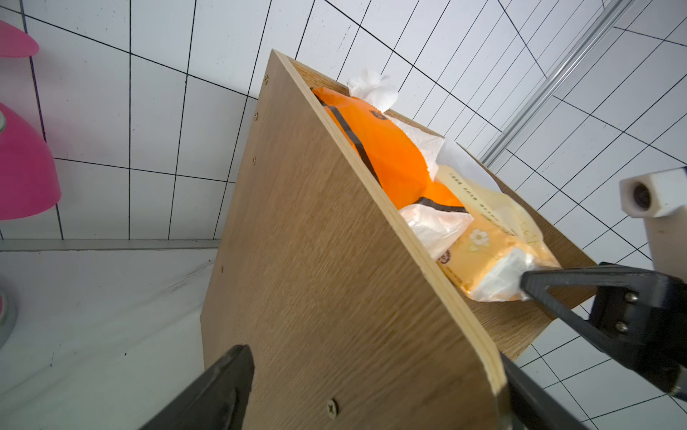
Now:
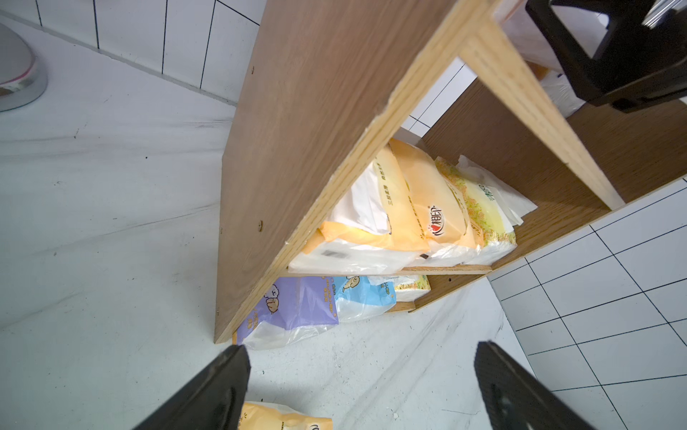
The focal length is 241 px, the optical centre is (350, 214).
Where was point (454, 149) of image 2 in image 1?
hidden
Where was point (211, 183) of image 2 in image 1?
[193, 352]
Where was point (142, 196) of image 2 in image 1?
[127, 404]
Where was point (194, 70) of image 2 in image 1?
[161, 228]
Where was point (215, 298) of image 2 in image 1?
out of view
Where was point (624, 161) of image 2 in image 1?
hidden
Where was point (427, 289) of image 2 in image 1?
hidden
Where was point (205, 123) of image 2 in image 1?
[178, 281]
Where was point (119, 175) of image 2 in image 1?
[100, 389]
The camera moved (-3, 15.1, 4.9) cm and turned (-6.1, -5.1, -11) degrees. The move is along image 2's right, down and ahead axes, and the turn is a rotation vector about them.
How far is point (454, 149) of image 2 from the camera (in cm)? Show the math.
Match in image 1: hidden, so can't triangulate
Depth by eye: about 39.5 cm
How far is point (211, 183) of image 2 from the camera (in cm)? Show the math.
Match in image 1: (193, 352)
Lens distortion: small, but non-square pixels can throw off triangulation
Depth by eye: about 35.1 cm
